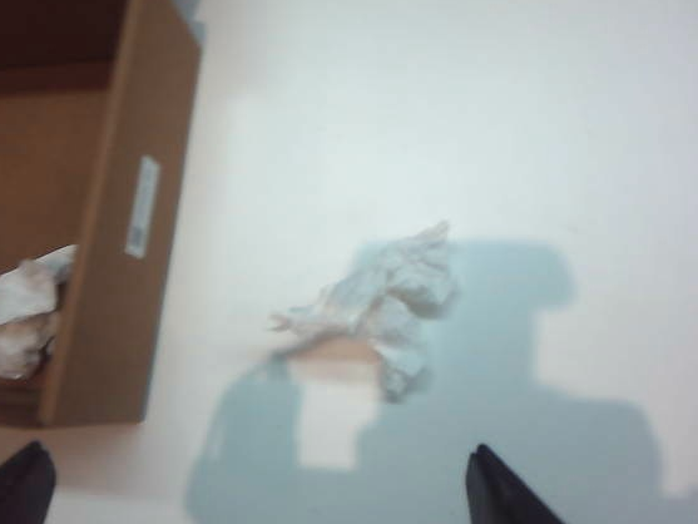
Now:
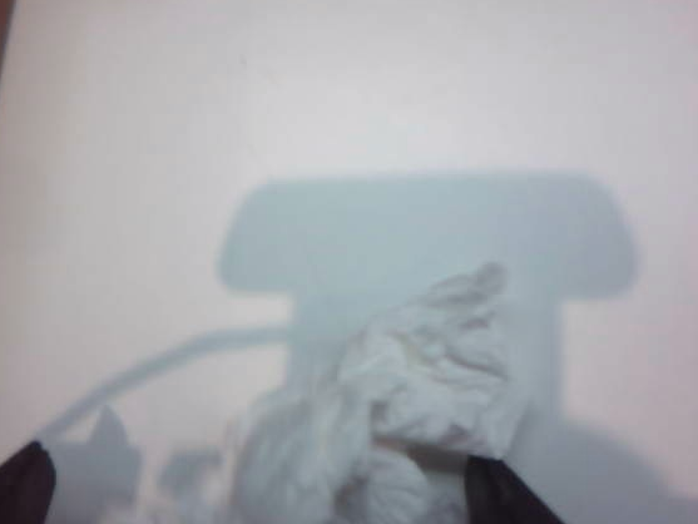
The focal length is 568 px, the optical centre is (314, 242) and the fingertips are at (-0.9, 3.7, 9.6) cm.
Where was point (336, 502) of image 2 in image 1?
[371, 307]
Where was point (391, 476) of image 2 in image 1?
[392, 306]
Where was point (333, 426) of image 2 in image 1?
[372, 276]
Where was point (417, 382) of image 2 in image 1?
[407, 270]
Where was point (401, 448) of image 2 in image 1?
[398, 296]
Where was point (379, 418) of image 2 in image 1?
[390, 279]
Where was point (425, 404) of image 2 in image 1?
[409, 275]
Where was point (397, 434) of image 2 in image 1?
[397, 287]
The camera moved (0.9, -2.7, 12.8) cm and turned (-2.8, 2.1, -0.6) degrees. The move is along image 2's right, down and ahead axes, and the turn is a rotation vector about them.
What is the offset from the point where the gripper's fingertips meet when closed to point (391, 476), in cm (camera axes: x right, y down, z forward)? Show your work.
In image 1: (392, 306)
Lens distortion: small
Corrected for the turn = (392, 306) rotated by (2.8, -2.1, 0.6) degrees = (370, 279)
Disparity in y = 279 - 476 = -197 px
Pixels from centre = 279 - 242 = 37 px
Depth = (focal length * move down - pixels from centre * move ahead) / disparity = (568 * (-2.7) - 37 * 12.8) / (-197) = (-1533.6 - 473.6) / (-197) = -2007.2 / (-197) = 10.2 cm
Right of the camera = (x - centre x) * depth / focal length = (391 - 314) * 10.2 / 568 = 1.4 cm
Down from the camera = (y - centre y) * depth / focal length = (476 - 242) * 10.2 / 568 = 4.2 cm
From the fingertips = (right, down, depth) - fingertips = (1.4, 4.2, 10.2) - (-0.9, 3.7, 9.6) = (2.3, 0.5, 0.6) cm
Is that point where the fingertips would close? maybe
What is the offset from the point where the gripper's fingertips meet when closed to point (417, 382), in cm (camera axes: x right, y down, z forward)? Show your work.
In image 1: (407, 270)
Lens distortion: small
Corrected for the turn = (407, 270) rotated by (2.8, -2.1, 0.6) degrees = (385, 243)
Disparity in y = 243 - 382 = -139 px
Pixels from centre = 243 - 242 = 1 px
Depth = (focal length * move down - pixels from centre * move ahead) / disparity = (568 * (-2.7) - 1 * 12.8) / (-139) = (-1533.6 - 12.8) / (-139) = -1546.4 / (-139) = 11.1 cm
Right of the camera = (x - centre x) * depth / focal length = (417 - 314) * 11.1 / 568 = 2.0 cm
Down from the camera = (y - centre y) * depth / focal length = (382 - 242) * 11.1 / 568 = 2.7 cm
From the fingertips = (right, down, depth) - fingertips = (2.0, 2.7, 11.1) - (-0.9, 3.7, 9.6) = (2.9, -1.0, 1.5) cm
Is that point where the fingertips would close? no
